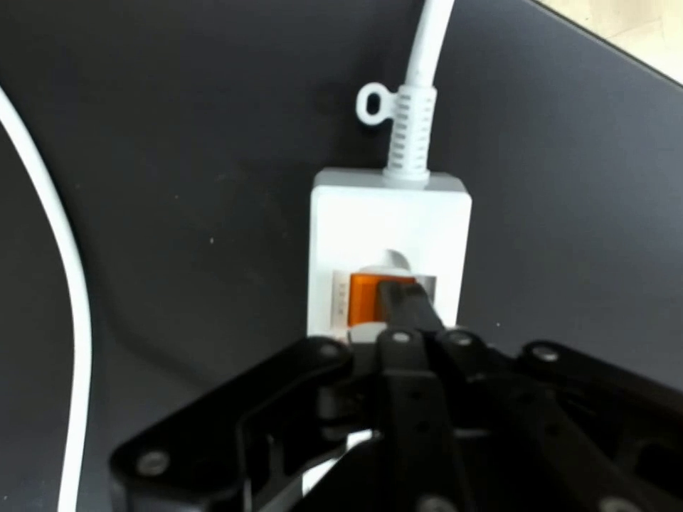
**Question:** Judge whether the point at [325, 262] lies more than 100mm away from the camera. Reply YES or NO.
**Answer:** YES

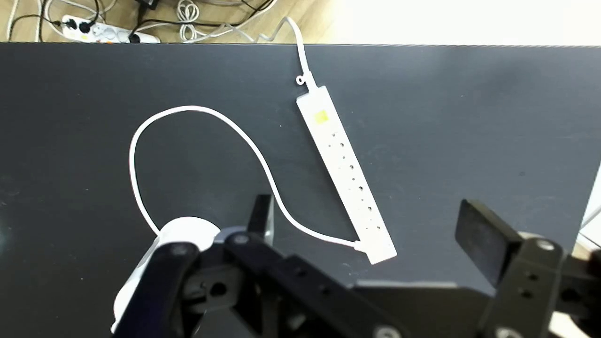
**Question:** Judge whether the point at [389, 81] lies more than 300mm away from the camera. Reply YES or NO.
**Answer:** YES

